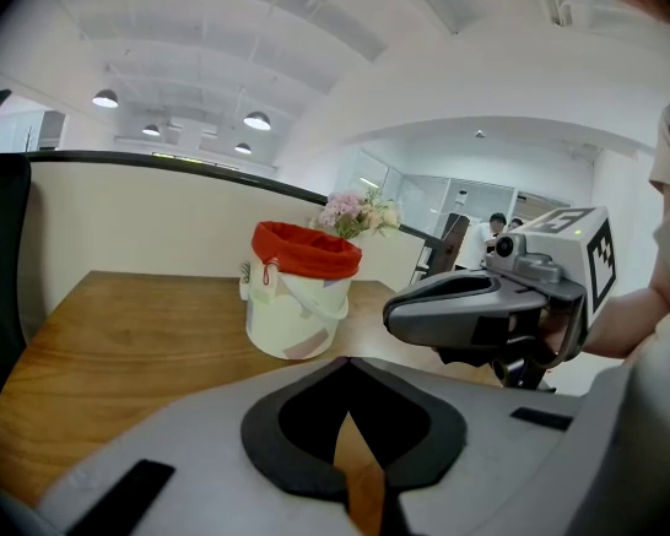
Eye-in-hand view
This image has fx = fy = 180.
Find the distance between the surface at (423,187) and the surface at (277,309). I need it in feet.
approximately 13.9 feet
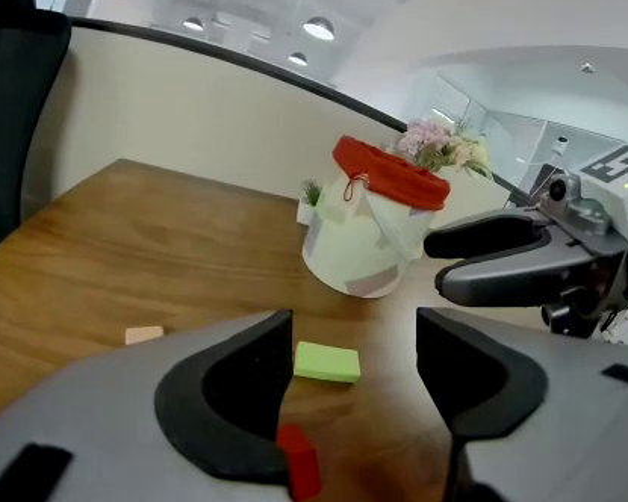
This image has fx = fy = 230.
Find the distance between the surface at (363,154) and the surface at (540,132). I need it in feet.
approximately 13.2 feet
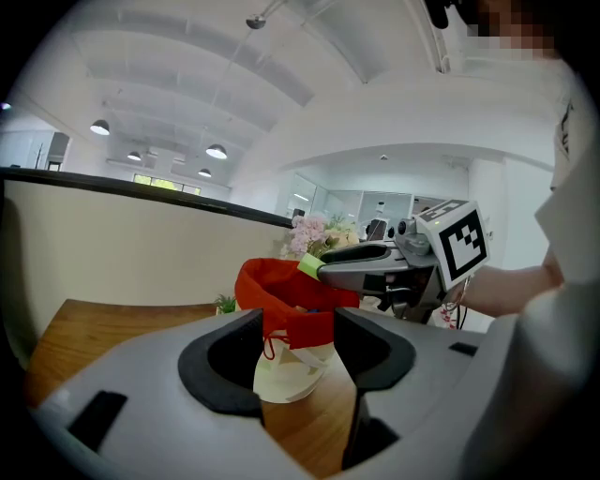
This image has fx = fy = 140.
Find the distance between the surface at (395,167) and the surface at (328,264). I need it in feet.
approximately 12.9 feet
